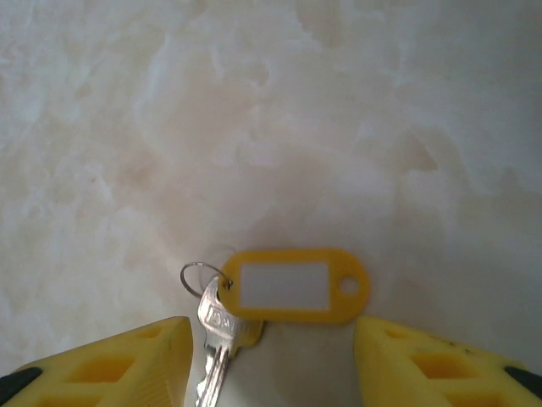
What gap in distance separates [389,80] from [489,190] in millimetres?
45

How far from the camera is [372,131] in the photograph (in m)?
0.106

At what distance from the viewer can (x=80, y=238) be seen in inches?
6.14

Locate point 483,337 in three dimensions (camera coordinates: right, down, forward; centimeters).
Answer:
(5.4, 3.3, 8.3)

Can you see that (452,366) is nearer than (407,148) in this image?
Yes

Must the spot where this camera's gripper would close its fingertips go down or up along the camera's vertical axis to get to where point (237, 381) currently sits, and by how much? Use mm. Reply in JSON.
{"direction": "down", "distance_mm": 22}

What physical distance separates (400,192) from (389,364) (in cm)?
5.0

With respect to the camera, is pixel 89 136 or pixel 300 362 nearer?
pixel 300 362

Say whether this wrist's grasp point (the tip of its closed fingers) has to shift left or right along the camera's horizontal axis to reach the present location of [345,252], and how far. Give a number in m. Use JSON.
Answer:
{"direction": "right", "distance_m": 0.022}

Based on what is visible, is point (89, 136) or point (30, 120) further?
point (30, 120)

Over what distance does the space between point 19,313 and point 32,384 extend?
0.444 feet

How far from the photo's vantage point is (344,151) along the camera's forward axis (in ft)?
0.356

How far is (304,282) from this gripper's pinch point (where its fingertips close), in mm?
19

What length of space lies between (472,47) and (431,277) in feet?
0.225

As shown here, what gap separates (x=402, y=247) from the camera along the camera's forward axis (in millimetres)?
95

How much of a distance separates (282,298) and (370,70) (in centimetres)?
8.0

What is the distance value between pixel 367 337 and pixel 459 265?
32 millimetres

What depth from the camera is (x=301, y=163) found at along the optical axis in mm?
114

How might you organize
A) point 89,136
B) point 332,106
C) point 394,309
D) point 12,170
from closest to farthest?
point 394,309 < point 332,106 < point 89,136 < point 12,170

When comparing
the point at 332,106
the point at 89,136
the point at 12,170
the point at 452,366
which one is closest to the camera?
the point at 452,366

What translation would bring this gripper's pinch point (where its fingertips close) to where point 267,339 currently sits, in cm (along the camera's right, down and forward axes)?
(-0.2, 0.8, 1.4)

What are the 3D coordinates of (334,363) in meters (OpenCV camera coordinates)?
(0.019, 0.046, 0.097)

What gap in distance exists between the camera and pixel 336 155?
109 mm

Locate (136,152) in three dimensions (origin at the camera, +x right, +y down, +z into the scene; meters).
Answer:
(-0.061, -0.025, 0.151)

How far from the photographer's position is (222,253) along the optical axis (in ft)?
0.397

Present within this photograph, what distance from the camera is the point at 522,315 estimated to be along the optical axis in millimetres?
81

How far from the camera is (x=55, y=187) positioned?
17.2 centimetres
